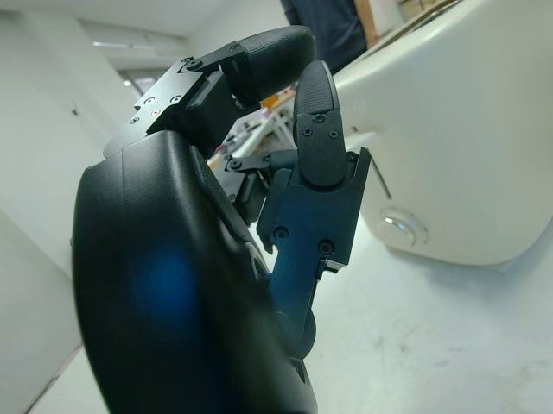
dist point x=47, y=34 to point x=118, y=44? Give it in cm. They're about 86.2 cm apart.
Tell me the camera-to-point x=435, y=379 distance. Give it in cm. Its depth is about 15.0 cm.
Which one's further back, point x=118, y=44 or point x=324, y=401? The farther one is point x=118, y=44.
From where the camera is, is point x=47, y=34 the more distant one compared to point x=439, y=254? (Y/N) Y
